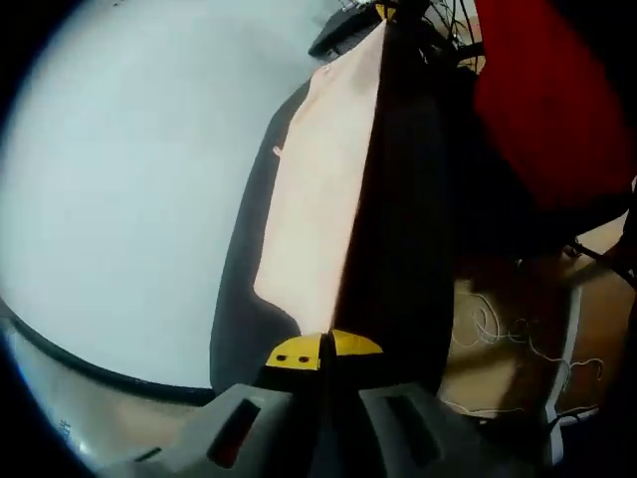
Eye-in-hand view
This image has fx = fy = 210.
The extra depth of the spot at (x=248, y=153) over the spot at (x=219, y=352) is 255 mm.
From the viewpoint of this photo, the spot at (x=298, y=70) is 994 mm away.
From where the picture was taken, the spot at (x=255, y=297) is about 417 mm away.
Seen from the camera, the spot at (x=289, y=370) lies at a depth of 74 mm.
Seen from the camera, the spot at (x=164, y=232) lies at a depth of 544 mm.
